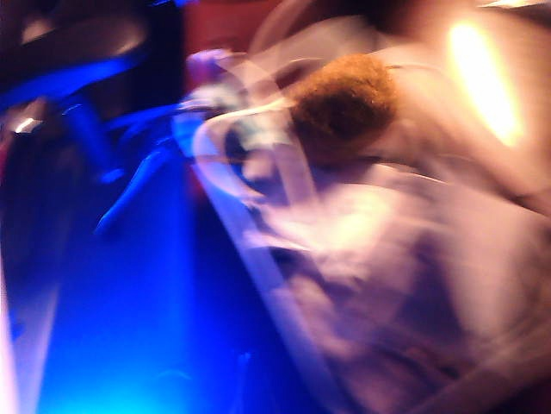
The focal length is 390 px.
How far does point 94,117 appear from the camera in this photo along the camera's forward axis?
1.936 ft

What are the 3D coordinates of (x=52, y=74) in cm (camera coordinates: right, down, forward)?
(-26.7, -15.3, 46.0)

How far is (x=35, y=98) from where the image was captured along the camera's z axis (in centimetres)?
48.7

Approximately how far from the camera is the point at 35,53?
0.47 metres

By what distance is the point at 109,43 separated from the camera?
460mm

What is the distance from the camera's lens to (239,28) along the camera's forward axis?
0.42 meters

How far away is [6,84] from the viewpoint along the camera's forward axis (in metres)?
0.47

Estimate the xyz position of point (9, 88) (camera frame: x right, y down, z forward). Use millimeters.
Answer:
(-321, -139, 465)

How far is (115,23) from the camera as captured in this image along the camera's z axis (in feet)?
1.55

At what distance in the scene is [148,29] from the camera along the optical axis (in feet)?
1.61

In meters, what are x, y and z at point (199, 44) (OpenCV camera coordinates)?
(-0.086, -0.171, 0.417)

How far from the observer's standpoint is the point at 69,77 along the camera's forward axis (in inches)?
18.26
